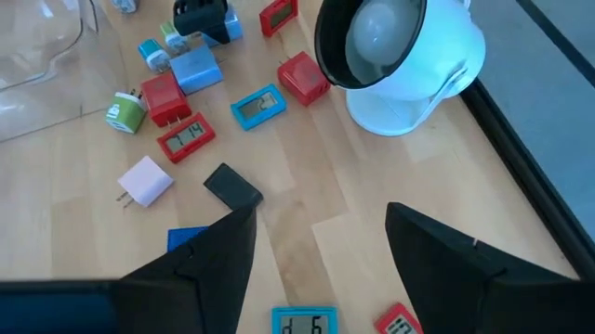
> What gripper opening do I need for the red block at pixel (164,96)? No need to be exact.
46 mm
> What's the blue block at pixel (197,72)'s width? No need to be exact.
55 mm
